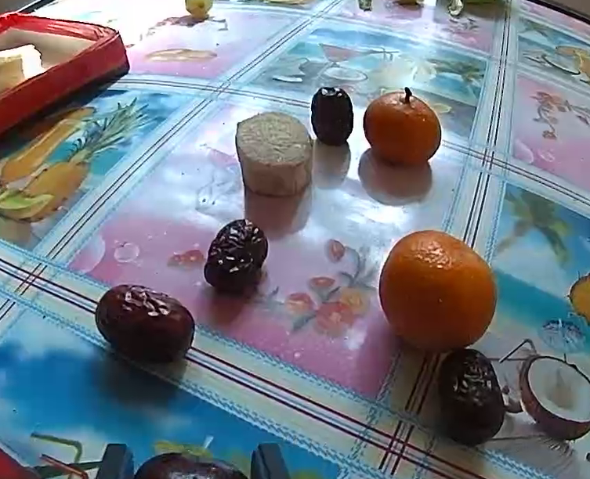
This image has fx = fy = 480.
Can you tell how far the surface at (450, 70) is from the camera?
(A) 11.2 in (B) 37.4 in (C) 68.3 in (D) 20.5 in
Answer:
A
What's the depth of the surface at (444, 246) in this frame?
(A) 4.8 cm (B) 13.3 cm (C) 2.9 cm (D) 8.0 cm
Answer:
B
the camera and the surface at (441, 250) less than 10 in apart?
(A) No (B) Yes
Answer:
B
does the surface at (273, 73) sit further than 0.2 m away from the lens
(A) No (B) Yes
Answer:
B
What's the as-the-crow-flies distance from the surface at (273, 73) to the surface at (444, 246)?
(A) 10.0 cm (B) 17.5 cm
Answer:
B
